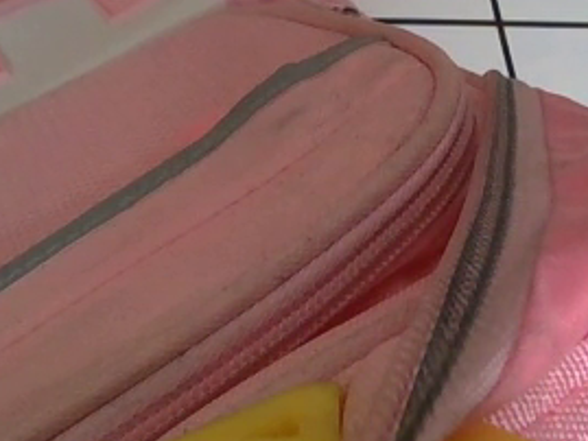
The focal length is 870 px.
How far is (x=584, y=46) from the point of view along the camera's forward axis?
0.445m

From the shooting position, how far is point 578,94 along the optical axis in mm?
431

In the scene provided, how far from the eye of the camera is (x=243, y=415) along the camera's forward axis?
86mm

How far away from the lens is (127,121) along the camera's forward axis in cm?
29.8

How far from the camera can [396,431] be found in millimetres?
82
